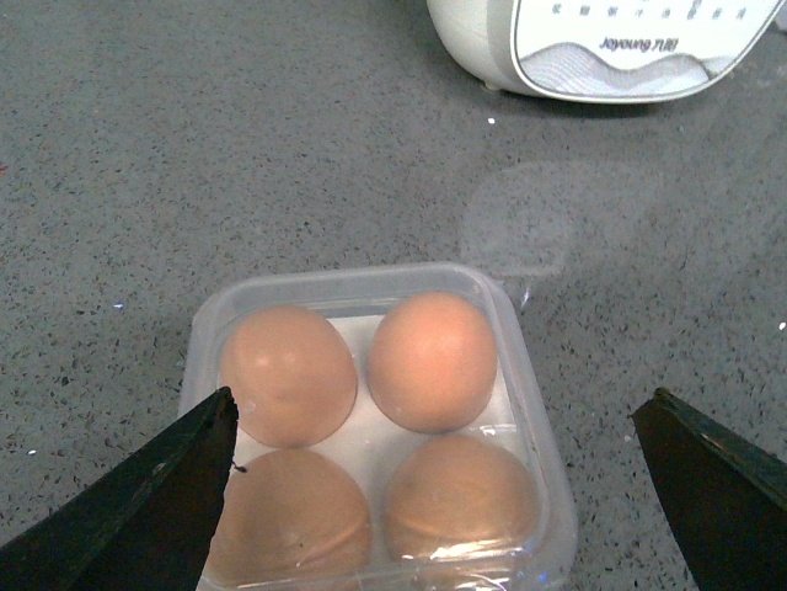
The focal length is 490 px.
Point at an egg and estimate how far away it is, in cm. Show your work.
Location: (288, 368)
Endpoints: (262, 309), (316, 443)
Apparent size = √((316 − 262)² + (443 − 309)²) = 144 px
True size ≈ 4.0 cm
Depth = focal length × true size ÷ apparent size = 490 × 4.0 ÷ 144 = 13.6 cm
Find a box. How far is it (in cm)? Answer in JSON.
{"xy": [370, 448], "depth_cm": 14.5}
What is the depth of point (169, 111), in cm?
30.7
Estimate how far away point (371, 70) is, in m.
0.351
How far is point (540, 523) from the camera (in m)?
0.113
